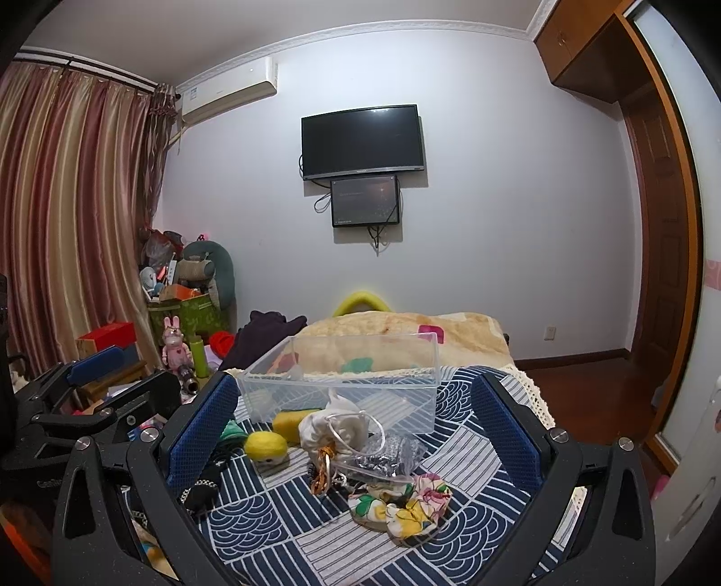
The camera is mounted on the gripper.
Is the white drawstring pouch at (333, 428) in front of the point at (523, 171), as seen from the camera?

yep

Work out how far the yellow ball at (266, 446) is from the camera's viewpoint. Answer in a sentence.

The yellow ball at (266, 446) sits 25.6 cm from the camera.

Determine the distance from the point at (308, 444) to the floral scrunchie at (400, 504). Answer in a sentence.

The Euclidean distance from the point at (308, 444) to the floral scrunchie at (400, 504) measures 10.1 cm.

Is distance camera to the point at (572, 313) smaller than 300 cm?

yep

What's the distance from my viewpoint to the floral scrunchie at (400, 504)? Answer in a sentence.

From the look of it, the floral scrunchie at (400, 504) is 18.7 cm from the camera.

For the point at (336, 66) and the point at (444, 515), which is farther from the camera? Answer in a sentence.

Of the point at (336, 66) and the point at (444, 515), the one sitting further away is the point at (336, 66).

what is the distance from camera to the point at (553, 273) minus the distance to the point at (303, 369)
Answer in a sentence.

The point at (553, 273) is more remote from the camera than the point at (303, 369) by 96.8 cm.

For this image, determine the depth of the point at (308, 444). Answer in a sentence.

The point at (308, 444) sits 23.1 cm from the camera.

